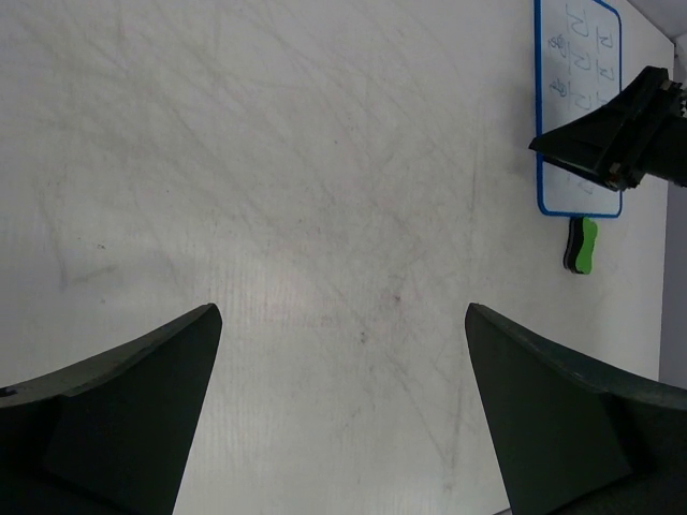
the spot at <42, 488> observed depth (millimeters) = 68
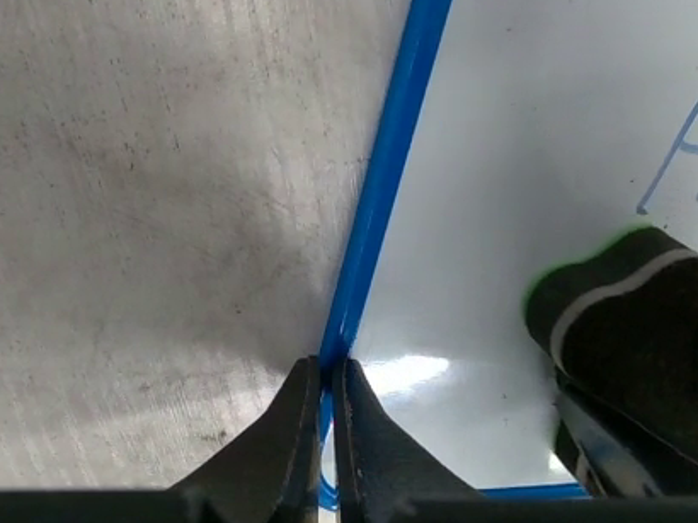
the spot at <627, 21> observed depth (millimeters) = 132
